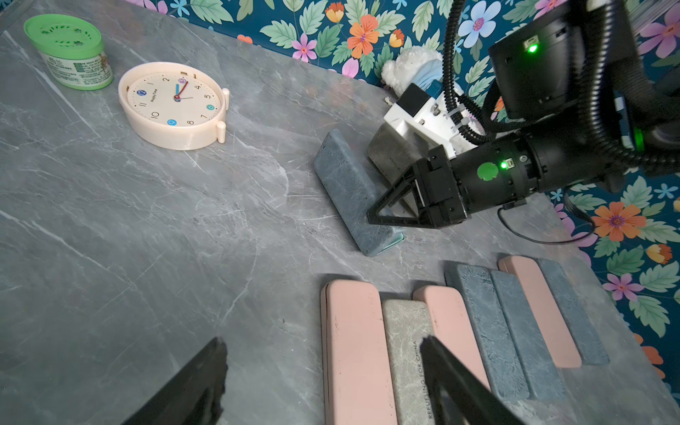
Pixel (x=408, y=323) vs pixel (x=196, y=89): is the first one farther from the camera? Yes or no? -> No
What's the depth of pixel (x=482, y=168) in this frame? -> 0.202 metres
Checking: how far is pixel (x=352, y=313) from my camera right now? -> 0.268 metres
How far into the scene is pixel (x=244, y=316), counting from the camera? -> 0.257 metres
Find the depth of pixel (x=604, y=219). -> 0.597 metres
